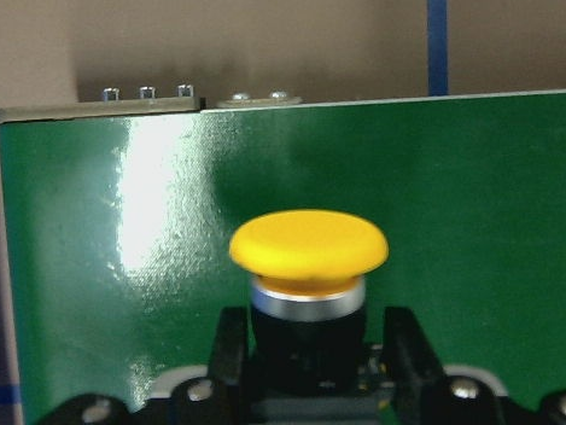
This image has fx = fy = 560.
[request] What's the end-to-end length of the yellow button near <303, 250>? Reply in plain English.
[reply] Roughly 4 cm.
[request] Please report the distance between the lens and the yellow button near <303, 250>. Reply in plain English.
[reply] I'd estimate 13 cm.
